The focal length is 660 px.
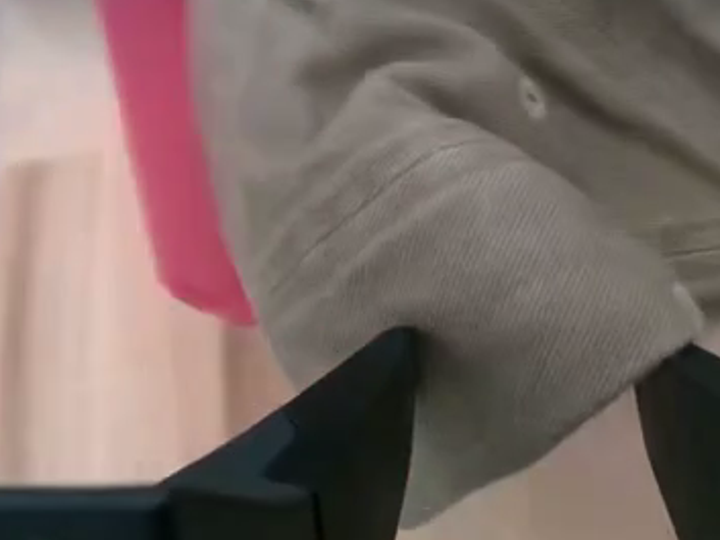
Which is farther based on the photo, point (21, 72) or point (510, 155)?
point (21, 72)

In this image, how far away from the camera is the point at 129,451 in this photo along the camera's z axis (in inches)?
10.11

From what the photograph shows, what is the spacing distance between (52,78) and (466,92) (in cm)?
24.4

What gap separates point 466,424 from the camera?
0.110 m

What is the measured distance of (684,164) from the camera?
0.143 metres

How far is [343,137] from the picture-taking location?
4.66 inches

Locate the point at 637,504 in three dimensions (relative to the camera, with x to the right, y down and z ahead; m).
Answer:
(0.092, 0.078, 0.209)

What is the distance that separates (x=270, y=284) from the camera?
12.9 cm

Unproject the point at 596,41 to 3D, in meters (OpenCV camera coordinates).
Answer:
(0.052, -0.050, 0.136)

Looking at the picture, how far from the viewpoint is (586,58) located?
136mm

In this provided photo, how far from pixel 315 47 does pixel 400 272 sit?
0.051 meters

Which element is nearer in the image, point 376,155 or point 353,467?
point 353,467

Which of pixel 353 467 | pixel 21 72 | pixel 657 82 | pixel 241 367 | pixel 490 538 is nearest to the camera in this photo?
pixel 353 467

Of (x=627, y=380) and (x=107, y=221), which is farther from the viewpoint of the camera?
(x=107, y=221)

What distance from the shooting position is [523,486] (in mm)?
219

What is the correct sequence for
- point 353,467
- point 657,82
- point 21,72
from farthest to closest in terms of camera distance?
point 21,72 → point 657,82 → point 353,467

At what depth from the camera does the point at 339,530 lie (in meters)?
0.068

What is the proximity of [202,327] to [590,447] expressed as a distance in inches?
5.91

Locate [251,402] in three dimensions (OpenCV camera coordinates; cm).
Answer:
(-3.8, 4.8, 25.2)

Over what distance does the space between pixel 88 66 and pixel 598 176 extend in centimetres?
24.5

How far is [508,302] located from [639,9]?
0.081m

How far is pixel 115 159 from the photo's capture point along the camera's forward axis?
0.293 m

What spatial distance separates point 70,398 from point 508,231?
220 mm
